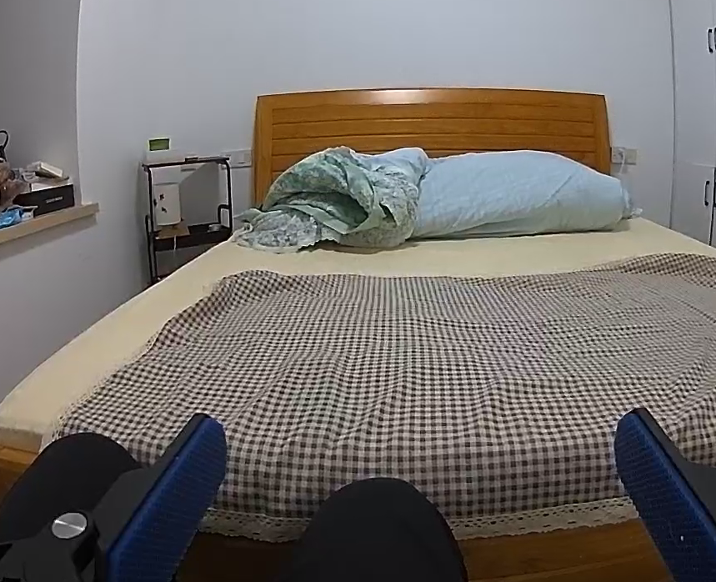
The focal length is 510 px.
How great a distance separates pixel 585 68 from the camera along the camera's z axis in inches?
91.15

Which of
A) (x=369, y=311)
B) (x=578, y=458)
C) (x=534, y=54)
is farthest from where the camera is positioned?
(x=534, y=54)

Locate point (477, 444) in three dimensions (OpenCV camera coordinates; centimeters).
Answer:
(13.1, 17.3, 54.6)

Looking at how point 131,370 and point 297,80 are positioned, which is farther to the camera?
point 297,80

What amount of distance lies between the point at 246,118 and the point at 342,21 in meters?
0.69

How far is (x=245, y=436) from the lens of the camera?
22.89 inches

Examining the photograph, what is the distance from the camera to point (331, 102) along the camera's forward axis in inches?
92.27

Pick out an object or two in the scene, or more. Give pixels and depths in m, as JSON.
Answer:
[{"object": "wooden bed", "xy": [560, 564], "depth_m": 0.539}, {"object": "checked cloth", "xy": [477, 355], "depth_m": 0.784}, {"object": "black bedside cart", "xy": [185, 213], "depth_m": 2.289}, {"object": "green blanket", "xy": [335, 201], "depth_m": 1.619}, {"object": "blue pillow", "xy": [518, 201], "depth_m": 1.742}]

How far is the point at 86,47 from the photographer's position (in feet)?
5.58

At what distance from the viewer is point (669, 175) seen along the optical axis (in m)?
2.43

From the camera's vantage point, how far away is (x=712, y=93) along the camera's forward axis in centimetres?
191.9

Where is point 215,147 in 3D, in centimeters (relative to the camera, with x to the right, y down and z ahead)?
(-73.6, -71.7, 246.0)

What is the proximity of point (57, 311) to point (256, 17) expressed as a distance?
66.53 inches

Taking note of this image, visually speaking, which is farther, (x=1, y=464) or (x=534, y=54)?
(x=534, y=54)

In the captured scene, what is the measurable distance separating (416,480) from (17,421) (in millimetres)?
567

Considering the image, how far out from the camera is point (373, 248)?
1.66 meters

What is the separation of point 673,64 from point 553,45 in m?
0.75

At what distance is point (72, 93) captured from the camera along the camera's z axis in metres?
1.68
